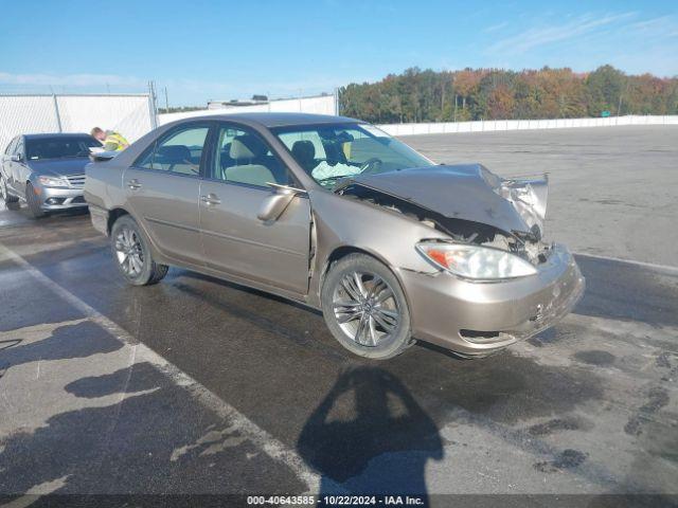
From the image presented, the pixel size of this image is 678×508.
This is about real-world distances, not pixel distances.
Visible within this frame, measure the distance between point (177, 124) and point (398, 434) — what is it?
3.64 m

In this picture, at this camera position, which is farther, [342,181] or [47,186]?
[47,186]

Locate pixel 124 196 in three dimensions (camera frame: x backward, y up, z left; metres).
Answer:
(-5.50, 0.57, 2.12)

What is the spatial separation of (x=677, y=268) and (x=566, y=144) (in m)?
26.4

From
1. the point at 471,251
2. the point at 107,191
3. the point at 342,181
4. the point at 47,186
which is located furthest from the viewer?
the point at 47,186

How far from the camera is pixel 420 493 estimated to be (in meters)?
2.50

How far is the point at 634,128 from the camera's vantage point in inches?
2270

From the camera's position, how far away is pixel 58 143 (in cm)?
1128

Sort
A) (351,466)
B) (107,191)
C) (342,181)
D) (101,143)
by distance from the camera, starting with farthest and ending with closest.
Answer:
(101,143), (107,191), (342,181), (351,466)

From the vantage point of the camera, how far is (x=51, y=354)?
13.8 ft

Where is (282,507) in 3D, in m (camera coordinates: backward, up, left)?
(-2.44, -1.11, 0.25)

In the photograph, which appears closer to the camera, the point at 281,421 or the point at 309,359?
the point at 281,421

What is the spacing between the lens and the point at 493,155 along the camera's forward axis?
23188 mm

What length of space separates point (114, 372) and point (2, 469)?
1.11 metres

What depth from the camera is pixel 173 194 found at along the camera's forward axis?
195 inches

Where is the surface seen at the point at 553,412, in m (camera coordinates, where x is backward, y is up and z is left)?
(-3.14, -0.89, -1.21)

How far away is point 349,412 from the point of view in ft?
10.5

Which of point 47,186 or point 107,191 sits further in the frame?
point 47,186

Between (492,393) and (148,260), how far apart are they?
363cm

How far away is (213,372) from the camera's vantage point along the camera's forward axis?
3.80m

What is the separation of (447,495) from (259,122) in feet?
10.6

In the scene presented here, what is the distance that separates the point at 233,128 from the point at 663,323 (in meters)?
3.85

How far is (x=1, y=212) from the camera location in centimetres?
1179
